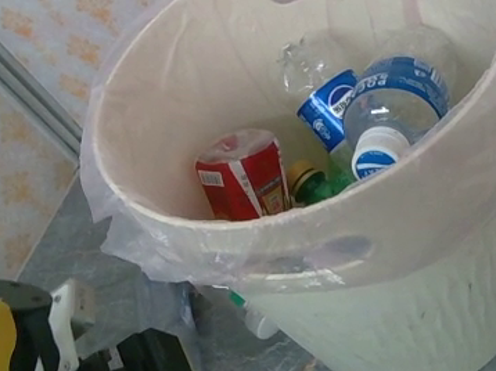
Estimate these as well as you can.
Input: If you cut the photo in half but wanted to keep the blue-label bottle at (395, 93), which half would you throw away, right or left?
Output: left
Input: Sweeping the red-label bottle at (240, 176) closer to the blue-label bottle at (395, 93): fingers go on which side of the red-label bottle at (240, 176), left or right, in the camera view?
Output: left
